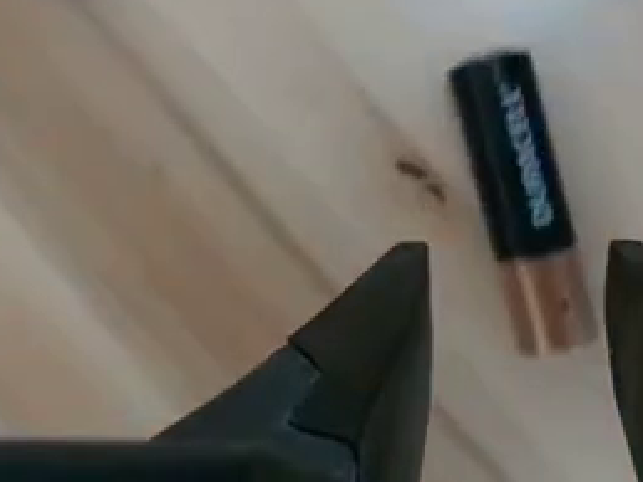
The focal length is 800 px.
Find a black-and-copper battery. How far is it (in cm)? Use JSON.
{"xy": [500, 108], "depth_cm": 12.5}
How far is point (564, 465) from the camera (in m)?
0.137
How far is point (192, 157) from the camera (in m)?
0.138
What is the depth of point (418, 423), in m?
0.092
